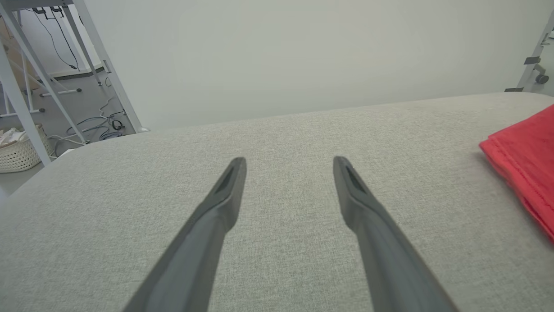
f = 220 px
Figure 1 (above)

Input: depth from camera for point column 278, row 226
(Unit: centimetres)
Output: 21.8 cm
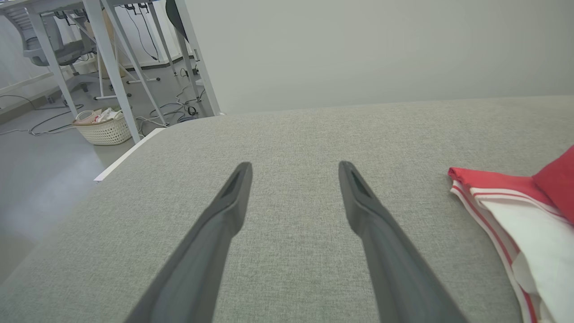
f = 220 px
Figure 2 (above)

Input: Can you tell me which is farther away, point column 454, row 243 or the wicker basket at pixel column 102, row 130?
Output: The wicker basket at pixel column 102, row 130
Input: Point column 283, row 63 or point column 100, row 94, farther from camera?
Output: Point column 100, row 94
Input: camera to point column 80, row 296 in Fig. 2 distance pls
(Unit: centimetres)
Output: 19.1 cm
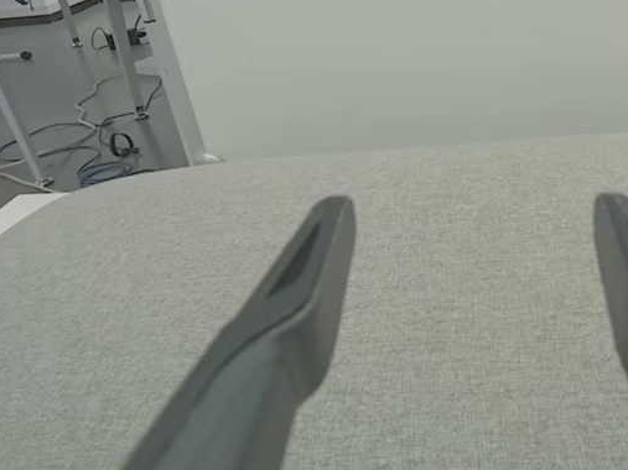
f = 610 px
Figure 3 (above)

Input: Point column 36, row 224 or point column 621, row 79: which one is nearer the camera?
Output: Point column 36, row 224
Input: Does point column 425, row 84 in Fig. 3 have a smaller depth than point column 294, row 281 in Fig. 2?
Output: No
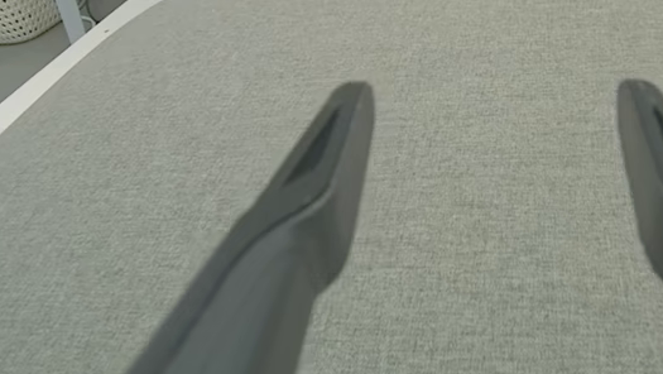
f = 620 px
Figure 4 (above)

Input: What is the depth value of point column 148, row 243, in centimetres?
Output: 30.5 cm
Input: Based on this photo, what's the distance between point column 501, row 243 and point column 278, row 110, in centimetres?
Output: 15.4 cm
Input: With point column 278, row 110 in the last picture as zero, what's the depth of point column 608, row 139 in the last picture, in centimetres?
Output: -8.9 cm
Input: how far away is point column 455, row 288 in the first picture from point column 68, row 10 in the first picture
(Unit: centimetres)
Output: 286.6 cm
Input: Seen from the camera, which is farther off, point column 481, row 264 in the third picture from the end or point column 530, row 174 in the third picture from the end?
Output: Point column 530, row 174 in the third picture from the end
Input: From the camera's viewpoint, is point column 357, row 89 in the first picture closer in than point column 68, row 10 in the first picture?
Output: Yes
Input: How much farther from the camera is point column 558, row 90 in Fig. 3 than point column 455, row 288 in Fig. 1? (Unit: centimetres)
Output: 50.6 cm
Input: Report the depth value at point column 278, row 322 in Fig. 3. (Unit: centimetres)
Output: 8.2 cm
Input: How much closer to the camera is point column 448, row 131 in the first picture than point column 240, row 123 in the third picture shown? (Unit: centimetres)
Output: 50.4 cm
